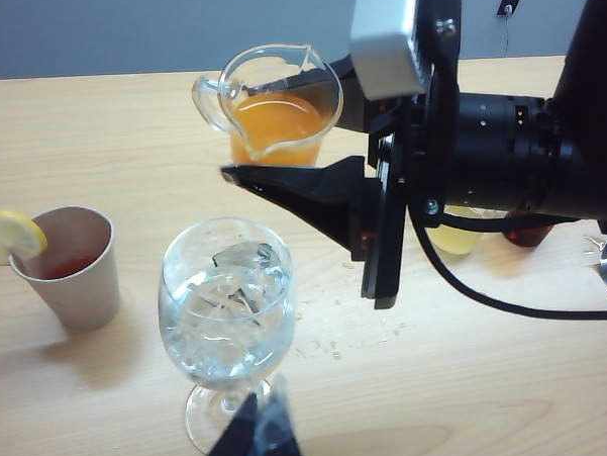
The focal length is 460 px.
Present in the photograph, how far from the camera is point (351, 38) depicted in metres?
0.156

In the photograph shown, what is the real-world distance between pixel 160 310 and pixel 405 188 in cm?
13.8

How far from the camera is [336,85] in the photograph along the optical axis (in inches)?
9.10

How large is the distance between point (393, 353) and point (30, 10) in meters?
1.665

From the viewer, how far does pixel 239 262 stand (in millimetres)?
260

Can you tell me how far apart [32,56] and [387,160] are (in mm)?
1792

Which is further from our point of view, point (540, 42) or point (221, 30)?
point (540, 42)

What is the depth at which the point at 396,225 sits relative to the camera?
21.1cm

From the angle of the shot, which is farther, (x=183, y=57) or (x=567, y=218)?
(x=183, y=57)

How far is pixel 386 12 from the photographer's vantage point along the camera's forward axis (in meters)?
0.152

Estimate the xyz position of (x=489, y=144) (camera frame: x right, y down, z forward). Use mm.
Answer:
(85, -38, 210)

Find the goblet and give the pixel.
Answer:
[228, 312]

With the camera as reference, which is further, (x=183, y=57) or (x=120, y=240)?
(x=183, y=57)

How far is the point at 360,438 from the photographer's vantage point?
0.375 meters

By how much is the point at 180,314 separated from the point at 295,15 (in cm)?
177.9

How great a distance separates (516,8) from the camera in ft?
6.950

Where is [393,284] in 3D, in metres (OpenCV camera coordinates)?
(0.040, 0.025, 0.204)

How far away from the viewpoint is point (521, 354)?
443 mm
